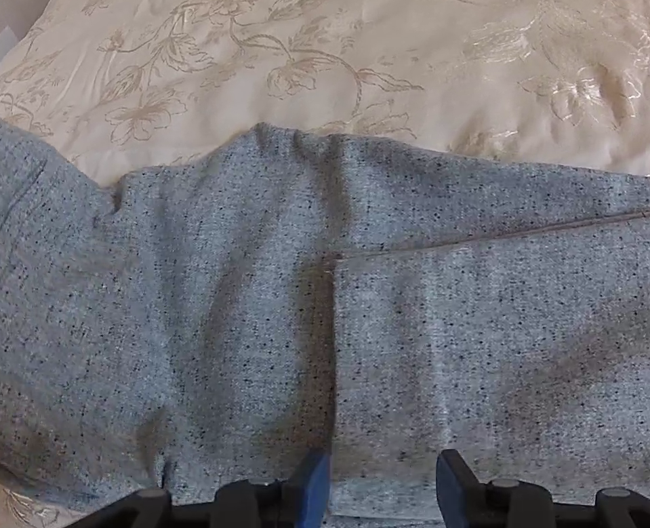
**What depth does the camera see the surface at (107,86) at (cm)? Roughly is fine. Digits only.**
43

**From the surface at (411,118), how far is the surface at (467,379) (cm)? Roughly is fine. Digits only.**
19

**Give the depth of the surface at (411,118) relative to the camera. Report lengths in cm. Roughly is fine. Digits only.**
32

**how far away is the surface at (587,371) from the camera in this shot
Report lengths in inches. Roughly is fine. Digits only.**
7

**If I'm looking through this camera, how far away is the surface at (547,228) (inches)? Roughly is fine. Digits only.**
9

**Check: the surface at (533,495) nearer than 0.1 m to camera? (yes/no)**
yes

